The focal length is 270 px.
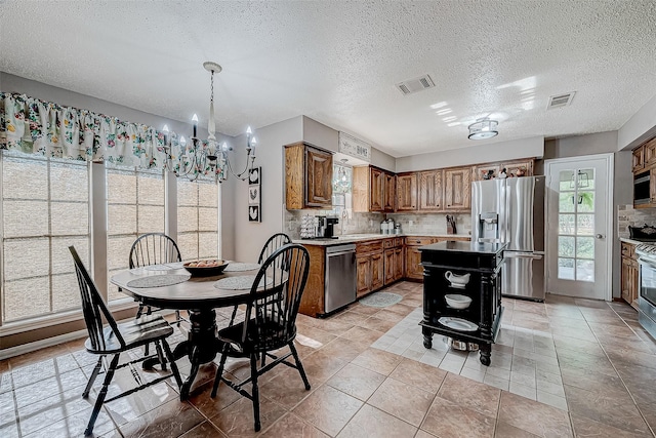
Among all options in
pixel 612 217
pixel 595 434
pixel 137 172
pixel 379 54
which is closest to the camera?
pixel 595 434

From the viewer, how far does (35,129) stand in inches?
100

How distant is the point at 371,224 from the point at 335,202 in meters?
1.16

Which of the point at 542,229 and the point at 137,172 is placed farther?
the point at 542,229

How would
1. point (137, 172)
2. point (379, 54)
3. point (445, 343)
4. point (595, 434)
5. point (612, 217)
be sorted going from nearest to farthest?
1. point (595, 434)
2. point (379, 54)
3. point (445, 343)
4. point (137, 172)
5. point (612, 217)

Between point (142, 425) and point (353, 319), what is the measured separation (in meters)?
2.22

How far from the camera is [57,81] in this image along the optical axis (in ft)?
8.61

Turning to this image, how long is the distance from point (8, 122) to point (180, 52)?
1.73 m

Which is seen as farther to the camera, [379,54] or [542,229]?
[542,229]

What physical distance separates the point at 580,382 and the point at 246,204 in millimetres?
4042

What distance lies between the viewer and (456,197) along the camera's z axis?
505 centimetres

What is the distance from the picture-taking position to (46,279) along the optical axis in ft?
8.98

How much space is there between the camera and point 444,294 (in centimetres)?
267

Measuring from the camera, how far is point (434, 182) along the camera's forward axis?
534cm

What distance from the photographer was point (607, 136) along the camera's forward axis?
407cm

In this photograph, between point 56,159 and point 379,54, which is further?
point 56,159

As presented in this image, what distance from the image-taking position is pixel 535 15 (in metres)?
1.76

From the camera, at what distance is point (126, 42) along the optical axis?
81.1 inches

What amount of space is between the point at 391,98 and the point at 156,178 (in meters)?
3.08

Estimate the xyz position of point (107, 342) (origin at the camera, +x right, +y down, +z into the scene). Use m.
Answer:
(-1.38, 0.77, 1.69)

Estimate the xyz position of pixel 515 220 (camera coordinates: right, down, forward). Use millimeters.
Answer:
(2855, 16, 4148)

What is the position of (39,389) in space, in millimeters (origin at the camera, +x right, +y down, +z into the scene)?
(-2083, 1229, 1963)

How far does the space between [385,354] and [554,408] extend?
1.18m
